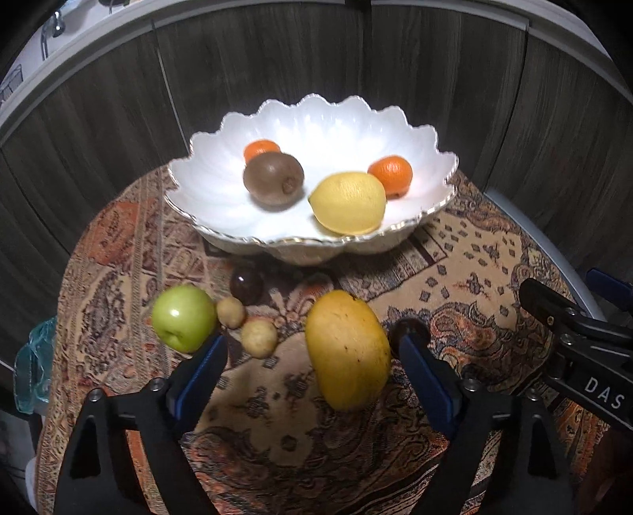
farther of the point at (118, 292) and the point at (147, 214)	The point at (147, 214).
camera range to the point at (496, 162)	30.6cm.
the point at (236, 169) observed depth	26.9cm.
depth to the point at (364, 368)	12.5cm.
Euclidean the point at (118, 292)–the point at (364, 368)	24.0cm.
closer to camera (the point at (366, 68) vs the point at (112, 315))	The point at (112, 315).
